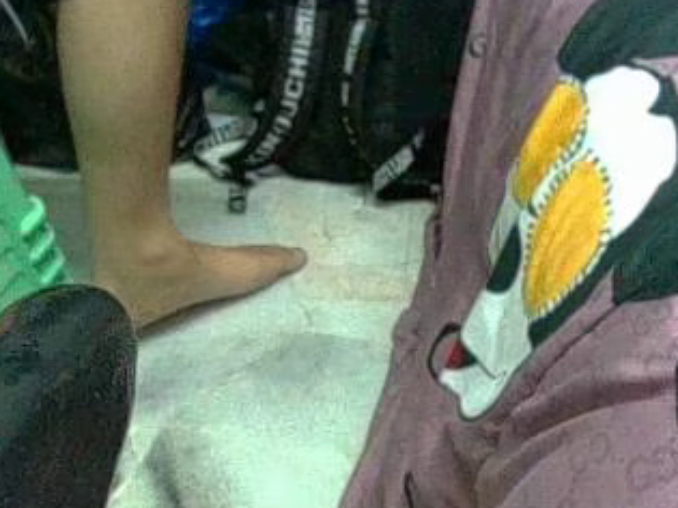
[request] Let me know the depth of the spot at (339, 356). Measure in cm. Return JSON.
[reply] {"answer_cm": 89}
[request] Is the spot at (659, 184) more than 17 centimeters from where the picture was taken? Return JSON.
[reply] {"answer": true}
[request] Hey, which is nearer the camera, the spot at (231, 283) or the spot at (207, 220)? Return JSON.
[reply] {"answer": "spot at (231, 283)"}
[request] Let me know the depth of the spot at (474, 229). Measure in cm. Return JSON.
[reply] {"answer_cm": 61}
